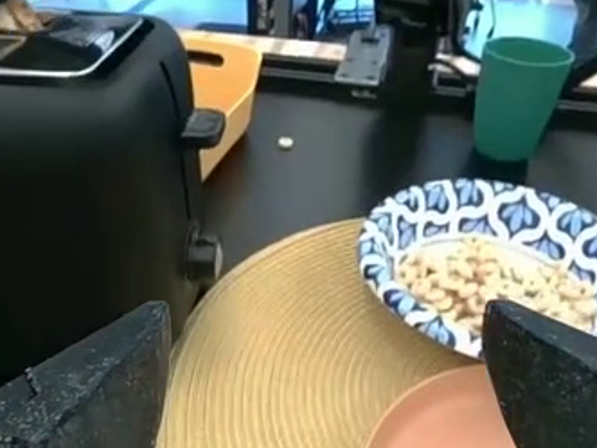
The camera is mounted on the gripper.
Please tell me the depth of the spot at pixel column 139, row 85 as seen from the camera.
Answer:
About 0.261 metres
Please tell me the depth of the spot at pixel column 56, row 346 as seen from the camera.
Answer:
About 0.304 metres
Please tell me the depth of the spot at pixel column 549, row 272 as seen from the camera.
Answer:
About 0.411 metres
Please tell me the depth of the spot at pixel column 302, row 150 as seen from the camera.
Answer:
About 0.574 metres
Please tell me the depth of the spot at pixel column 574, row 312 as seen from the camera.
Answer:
About 0.383 metres
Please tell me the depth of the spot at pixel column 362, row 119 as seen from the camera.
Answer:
About 0.638 metres
